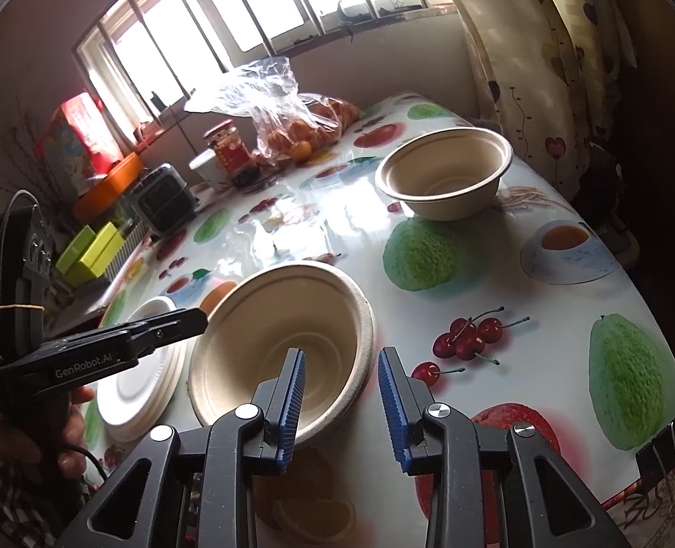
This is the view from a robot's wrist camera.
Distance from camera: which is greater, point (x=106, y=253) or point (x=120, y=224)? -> point (x=120, y=224)
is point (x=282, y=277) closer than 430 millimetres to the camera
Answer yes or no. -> yes
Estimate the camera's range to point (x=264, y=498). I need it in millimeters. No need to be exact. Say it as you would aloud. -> one hundred forty-six millimetres
